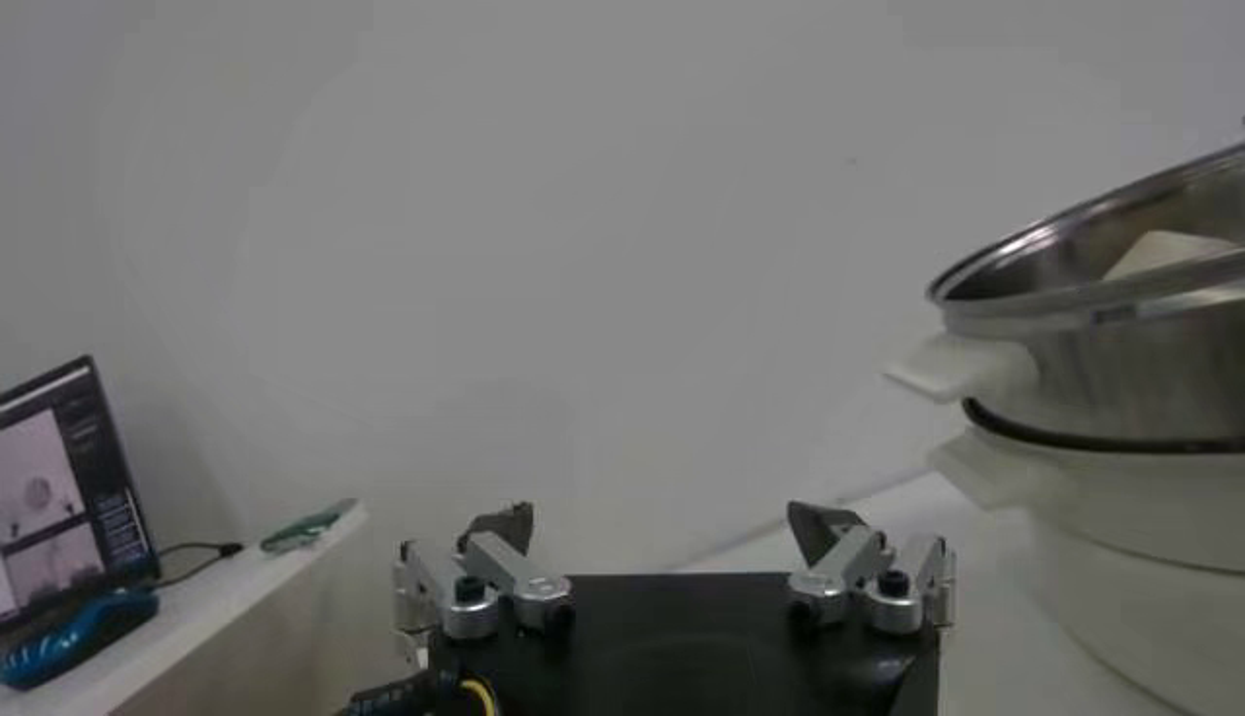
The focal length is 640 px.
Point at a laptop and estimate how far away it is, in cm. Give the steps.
Location: (55, 467)
Edge pixels: (15, 387), (77, 589)
Apparent size = sqrt((77 - 15)^2 + (589 - 387)^2) = 211 px
Actual size: about 22.9 cm
Distance = focal length * actual size / apparent size = 640 * 22.9 / 211 = 69.5 cm
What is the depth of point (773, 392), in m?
0.671
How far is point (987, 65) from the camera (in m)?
0.608
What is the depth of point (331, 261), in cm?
70.1
